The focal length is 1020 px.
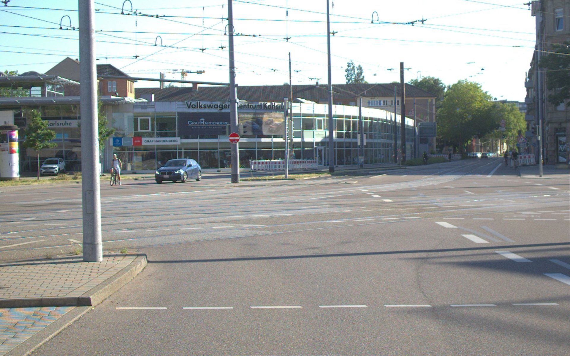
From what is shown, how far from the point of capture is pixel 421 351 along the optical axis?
8.15 metres

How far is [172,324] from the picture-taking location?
943 centimetres

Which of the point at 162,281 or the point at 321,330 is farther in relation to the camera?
the point at 162,281

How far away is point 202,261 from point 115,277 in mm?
3045

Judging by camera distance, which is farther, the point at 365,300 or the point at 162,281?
the point at 162,281

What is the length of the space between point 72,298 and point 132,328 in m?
1.41

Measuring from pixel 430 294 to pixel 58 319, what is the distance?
14.6ft

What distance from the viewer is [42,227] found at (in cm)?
2252

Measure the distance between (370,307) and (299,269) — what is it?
3608 millimetres

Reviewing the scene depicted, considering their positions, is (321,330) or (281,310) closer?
(321,330)

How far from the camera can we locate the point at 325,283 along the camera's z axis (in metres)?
12.7

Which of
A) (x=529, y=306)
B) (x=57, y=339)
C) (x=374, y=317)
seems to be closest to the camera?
(x=57, y=339)

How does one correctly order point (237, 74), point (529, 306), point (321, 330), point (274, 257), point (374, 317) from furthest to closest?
point (237, 74) > point (274, 257) > point (529, 306) > point (374, 317) > point (321, 330)

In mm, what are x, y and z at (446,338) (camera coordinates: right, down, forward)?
(1419, 1419, 8822)

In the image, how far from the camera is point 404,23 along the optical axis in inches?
1201

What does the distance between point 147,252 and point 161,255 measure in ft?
1.80

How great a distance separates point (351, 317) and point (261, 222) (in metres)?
13.4

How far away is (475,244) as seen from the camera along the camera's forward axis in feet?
60.0

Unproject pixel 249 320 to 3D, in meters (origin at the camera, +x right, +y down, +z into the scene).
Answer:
(-0.33, 1.40, 9.76)

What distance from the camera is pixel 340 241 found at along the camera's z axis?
18.4 m

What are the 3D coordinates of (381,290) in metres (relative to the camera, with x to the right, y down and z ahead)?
(1.17, 1.37, 12.10)

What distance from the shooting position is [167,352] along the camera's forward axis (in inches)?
319

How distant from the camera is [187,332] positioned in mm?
9013
